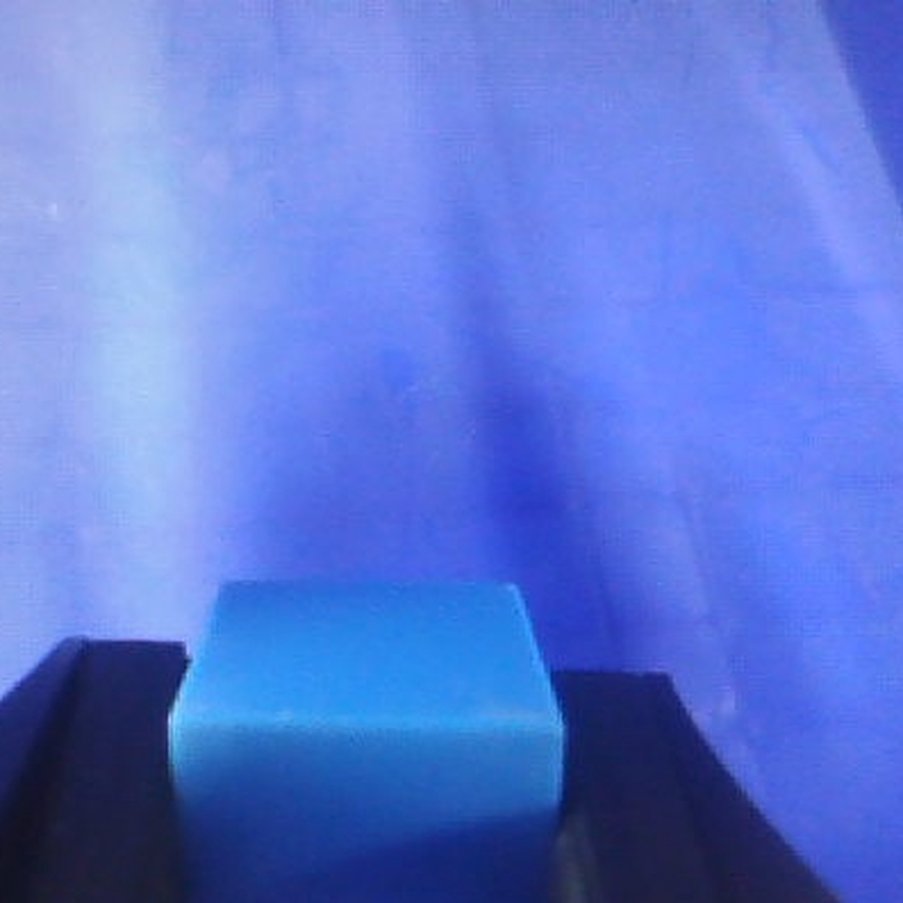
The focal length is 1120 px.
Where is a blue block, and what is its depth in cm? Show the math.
Location: (369, 728)
Endpoints: (182, 813), (553, 816)
Apparent size = √((553 − 182)² + (816 − 813)²) = 371 px
True size ≈ 3.1 cm
Distance from the camera = focal length × true size / apparent size = 1120 × 3.1 / 371 = 9.4 cm
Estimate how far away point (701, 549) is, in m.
0.288
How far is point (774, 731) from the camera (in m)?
0.270
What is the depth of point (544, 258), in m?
0.323
